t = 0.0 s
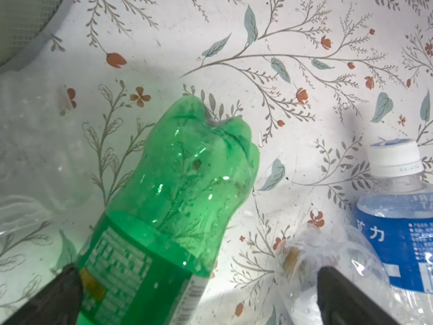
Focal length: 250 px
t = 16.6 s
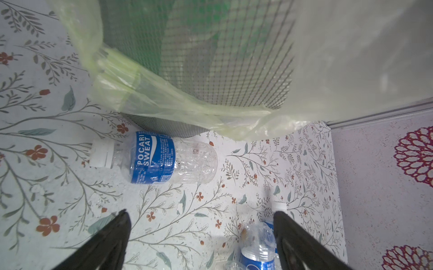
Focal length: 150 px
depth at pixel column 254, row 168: 36 centimetres.
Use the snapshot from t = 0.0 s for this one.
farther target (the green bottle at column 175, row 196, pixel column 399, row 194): Pixel column 399, row 194.
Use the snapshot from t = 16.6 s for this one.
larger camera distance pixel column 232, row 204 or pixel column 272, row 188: Pixel column 272, row 188.
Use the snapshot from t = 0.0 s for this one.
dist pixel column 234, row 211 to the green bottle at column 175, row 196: 4 centimetres.
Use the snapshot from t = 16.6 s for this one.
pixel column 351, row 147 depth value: 66 centimetres.
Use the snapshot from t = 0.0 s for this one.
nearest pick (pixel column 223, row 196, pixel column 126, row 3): Pixel column 223, row 196.
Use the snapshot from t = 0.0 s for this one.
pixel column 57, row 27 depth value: 14 centimetres.
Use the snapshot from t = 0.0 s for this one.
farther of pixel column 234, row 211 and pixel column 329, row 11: Pixel column 329, row 11.
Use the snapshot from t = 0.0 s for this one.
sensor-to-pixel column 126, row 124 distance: 15 centimetres.
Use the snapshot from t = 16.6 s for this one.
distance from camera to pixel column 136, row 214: 21 centimetres.
